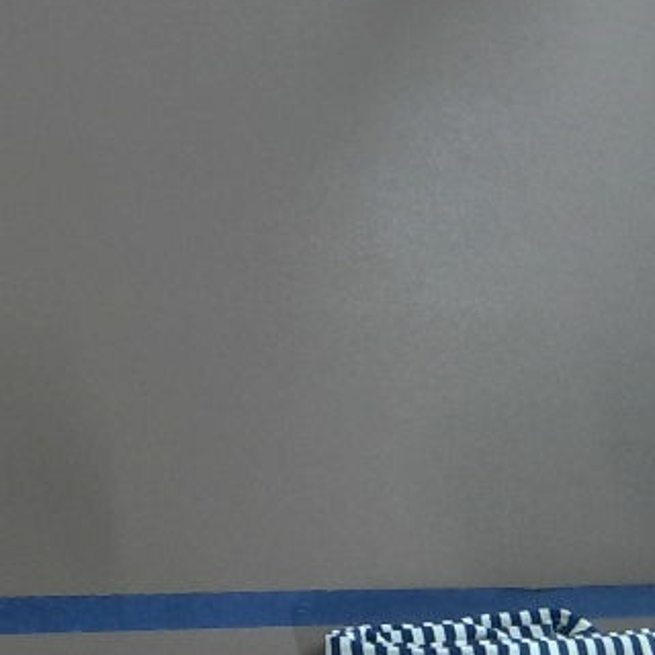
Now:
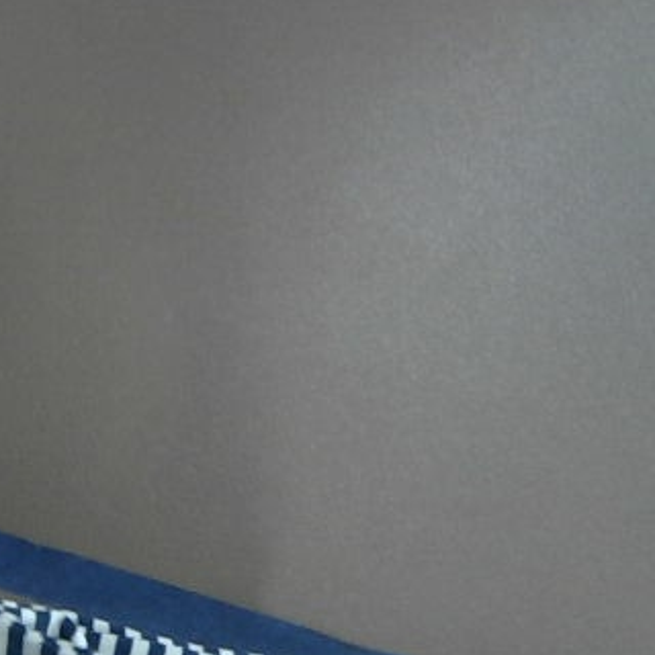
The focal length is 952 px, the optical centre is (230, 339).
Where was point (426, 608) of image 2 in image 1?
[575, 550]
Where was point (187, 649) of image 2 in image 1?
[444, 625]
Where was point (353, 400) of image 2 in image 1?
[483, 433]
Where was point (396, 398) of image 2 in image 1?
[509, 422]
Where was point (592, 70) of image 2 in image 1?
[558, 151]
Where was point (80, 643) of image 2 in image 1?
[382, 641]
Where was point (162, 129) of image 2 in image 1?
[302, 300]
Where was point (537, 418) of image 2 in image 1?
[602, 403]
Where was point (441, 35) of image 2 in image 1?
[451, 166]
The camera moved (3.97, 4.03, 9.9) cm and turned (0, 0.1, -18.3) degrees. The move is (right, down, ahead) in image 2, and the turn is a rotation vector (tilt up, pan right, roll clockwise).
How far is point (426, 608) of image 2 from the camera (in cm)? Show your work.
Same point in image 1: (575, 550)
Lens distortion: small
With the camera's turn undone = (575, 550) rotated by (0, -0.1, 18.3) degrees = (490, 647)
Shift in x = 490 − 426 = 64 px
Pixels from centre = 490 − 230 = 260 px
Depth = (focal length × move right − pixels from centre × move ahead) ÷ shift = (952 × 3.97 − 260 × 9.9) ÷ 64 = (3779.44 − 2574) ÷ 64 = 1205.44 ÷ 64 = 18.8 cm
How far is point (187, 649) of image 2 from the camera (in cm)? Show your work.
Same point in image 1: (444, 625)
Lens distortion: small
With the camera's turn undone = (444, 625) rotated by (0, -0.1, 18.3) degrees = (342, 677)
Shift in x = 342 − 187 = 155 px
Pixels from centre = 342 − 230 = 112 px
Depth = (focal length × move right − pixels from centre × move ahead) ÷ shift = (952 × 3.97 − 112 × 9.9) ÷ 155 = (3779.44 − 1108.8) ÷ 155 = 2670.64 ÷ 155 = 17.2 cm
